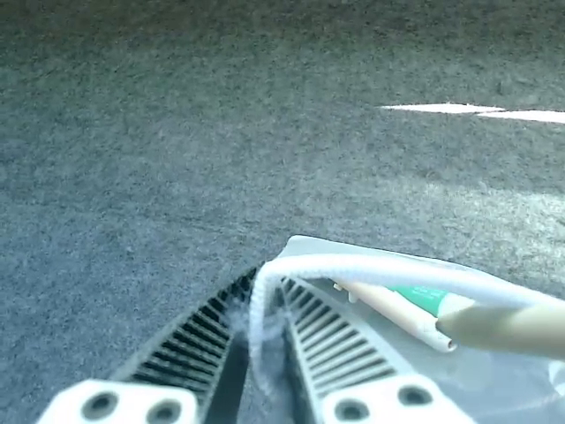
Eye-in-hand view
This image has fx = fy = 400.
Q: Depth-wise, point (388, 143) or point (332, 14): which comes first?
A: point (388, 143)
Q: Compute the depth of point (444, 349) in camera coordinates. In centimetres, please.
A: 24.5
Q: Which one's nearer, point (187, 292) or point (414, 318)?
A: point (414, 318)
